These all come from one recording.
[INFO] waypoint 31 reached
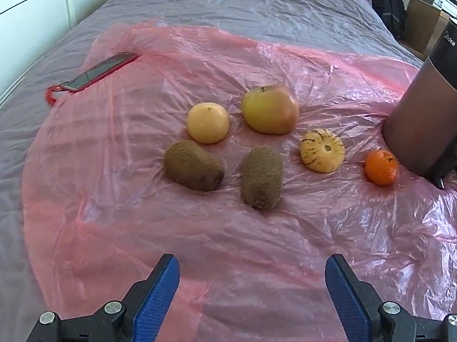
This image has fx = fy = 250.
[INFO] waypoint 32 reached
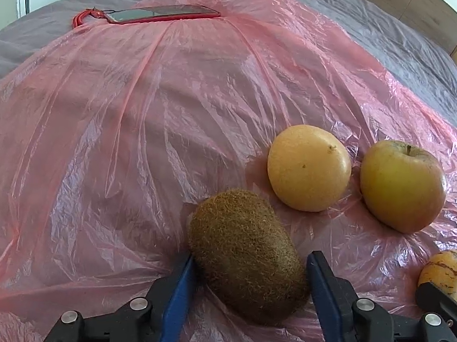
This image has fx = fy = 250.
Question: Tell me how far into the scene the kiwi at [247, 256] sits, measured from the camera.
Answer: 9.5 cm

